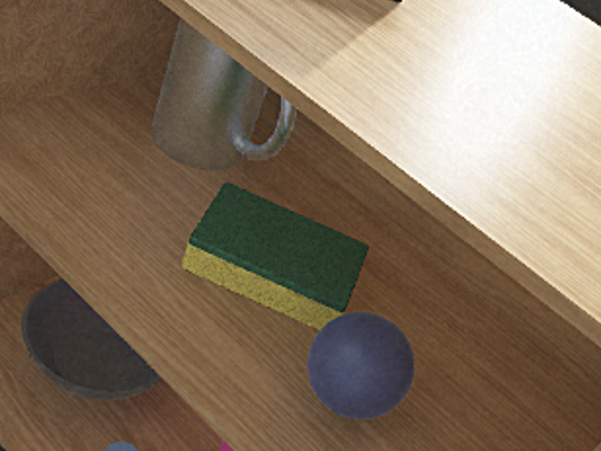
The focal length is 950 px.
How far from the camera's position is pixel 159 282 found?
21.27 inches

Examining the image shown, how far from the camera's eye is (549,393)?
576 millimetres

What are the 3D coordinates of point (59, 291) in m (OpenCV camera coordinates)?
(-0.186, 0.051, 0.726)

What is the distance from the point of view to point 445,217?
350mm

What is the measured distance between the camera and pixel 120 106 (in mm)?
657

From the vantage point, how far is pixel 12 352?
70.4 centimetres

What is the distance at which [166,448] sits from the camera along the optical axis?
2.246ft

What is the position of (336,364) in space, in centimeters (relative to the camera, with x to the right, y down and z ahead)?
(1.8, 7.0, 47.7)

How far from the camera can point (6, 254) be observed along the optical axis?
70.7cm

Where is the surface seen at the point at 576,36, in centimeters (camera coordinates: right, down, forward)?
(14.3, -9.8, 50.4)

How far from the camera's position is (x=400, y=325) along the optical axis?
0.580 metres

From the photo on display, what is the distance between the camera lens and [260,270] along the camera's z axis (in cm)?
53.8
